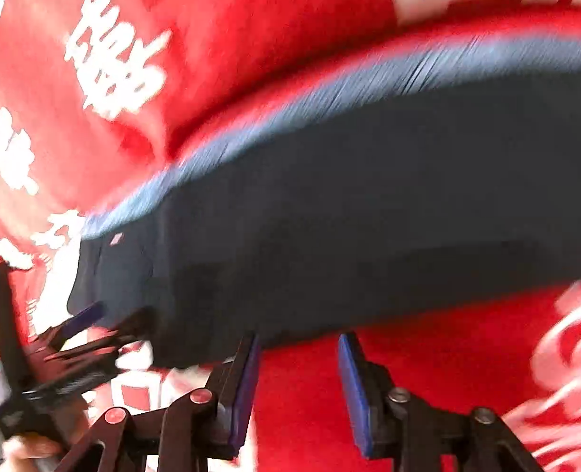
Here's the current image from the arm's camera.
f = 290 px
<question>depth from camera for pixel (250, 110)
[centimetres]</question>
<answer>It's about 26.2 cm away.</answer>
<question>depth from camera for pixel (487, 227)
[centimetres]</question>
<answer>Maybe 12.4 cm.</answer>
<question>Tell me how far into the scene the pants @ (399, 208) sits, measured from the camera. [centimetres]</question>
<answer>That's 15.1 cm.</answer>
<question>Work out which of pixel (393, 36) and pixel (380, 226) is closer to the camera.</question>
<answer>The closer one is pixel (380, 226).</answer>
